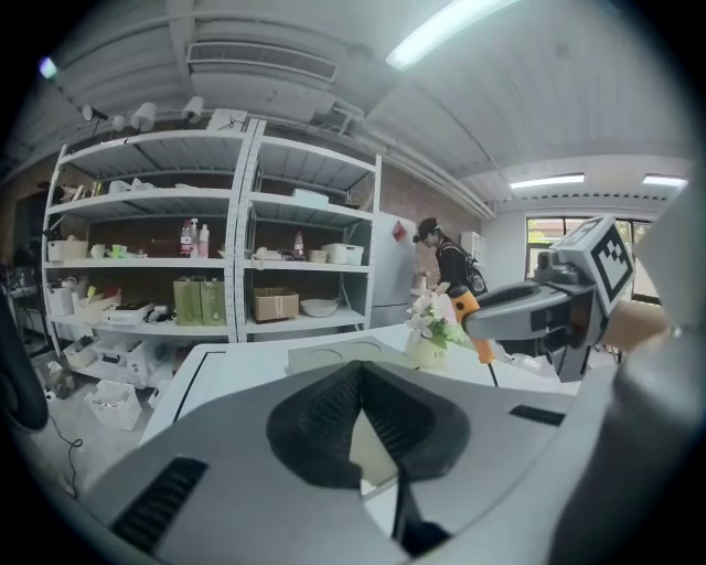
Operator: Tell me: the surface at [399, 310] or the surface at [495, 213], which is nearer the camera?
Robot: The surface at [399, 310].
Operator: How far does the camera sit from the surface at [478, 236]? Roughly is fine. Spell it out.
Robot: Three hundred three centimetres.
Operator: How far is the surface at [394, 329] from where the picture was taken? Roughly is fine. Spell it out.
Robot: Sixty-seven centimetres.
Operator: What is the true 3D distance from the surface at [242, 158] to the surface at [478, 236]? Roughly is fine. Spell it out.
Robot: Four hundred three centimetres.
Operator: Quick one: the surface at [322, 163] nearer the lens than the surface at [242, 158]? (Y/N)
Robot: N.
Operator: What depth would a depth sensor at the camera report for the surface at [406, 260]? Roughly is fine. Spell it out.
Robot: One hundred sixty-one centimetres.
